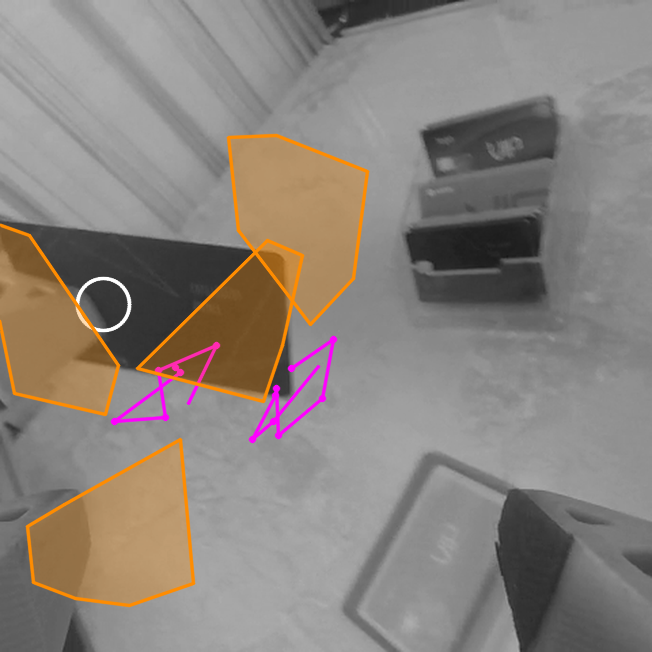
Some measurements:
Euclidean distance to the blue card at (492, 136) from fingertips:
0.331 m.
